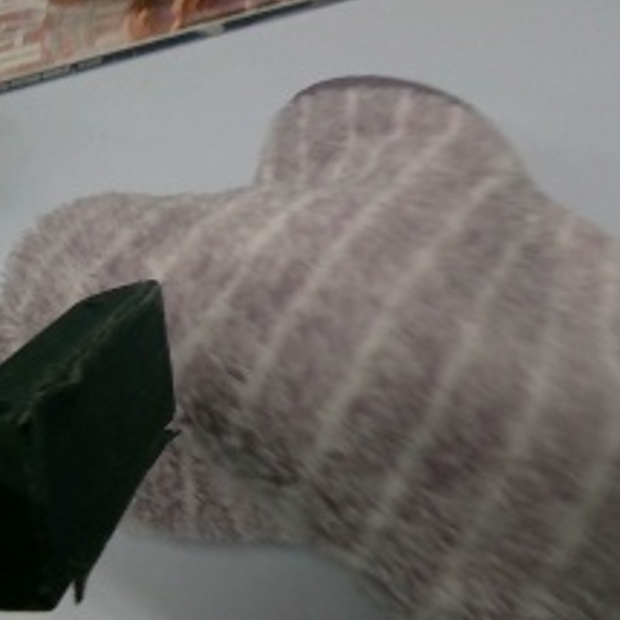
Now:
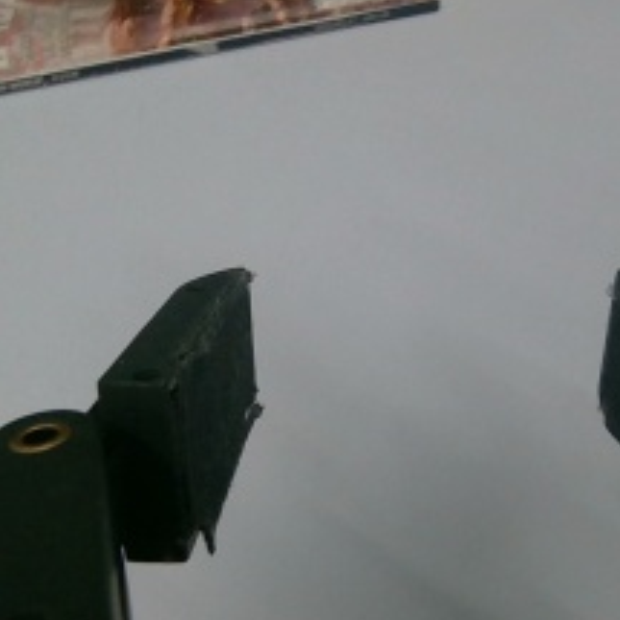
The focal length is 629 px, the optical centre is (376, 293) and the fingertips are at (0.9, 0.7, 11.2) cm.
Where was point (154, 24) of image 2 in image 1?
[166, 13]
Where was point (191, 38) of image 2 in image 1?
[200, 21]
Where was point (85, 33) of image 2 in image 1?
[106, 25]
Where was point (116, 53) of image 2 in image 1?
[134, 39]
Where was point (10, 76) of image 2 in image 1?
[42, 67]
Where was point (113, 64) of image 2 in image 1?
[131, 50]
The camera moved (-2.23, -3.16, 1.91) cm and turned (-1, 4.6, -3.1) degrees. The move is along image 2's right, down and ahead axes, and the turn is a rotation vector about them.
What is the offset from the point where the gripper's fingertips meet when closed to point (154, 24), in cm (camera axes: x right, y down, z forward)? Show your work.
Same point in image 1: (166, 13)
Lens distortion: small
Corrected for the turn = (166, 13) rotated by (1, -4.6, 3.1) degrees = (123, -22)
Parallax in y = -22 − 24 = -46 px
Pixels from centre = -22 − 293 = -315 px
Depth = (focal length × move down − pixels from centre × move ahead) / parallax = (629 × (-3.16) − (-315) × 1.91) / (-46) = (-1987.64 − (-601.65)) / (-46) = -1385.99 / (-46) = 30.1 cm
Right of the camera ≈ -10.8 cm
Down from the camera ≈ -13.0 cm
From the fingertips = (right, down, depth) − fingertips = (-10.8, -13.0, 30.1) − (0.9, 0.7, 11.2) = (-11.7, -13.7, 18.9) cm
Between the fingers? no
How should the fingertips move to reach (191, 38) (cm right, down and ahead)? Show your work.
Same point in image 1: (200, 21)
Lens distortion: small
Corrected for the turn = (200, 21) rotated by (1, -4.6, 3.1) degrees = (159, -10)
Parallax in y = -10 − 38 = -48 px
Pixels from centre = -10 − 293 = -303 px
Depth = (focal length × move down − pixels from centre × move ahead) / parallax = (629 × (-3.16) − (-303) × 1.91) / (-48) = (-1987.64 − (-578.73)) / (-48) = -1408.91 / (-48) = 29.4 cm
Right of the camera = (x − centre x) × depth / focal length = (191 − 376) × 29.4 / 629 = -8.6 cm
Down from the camera = (y − centre y) × depth / focal length = (38 − 293) × 29.4 / 629 = -11.9 cm
From the fingertips = (right, down, depth) − fingertips = (-8.6, -11.9, 29.4) − (0.9, 0.7, 11.2) = (-9.5, -12.6, 18.2) cm
Between the fingers? no
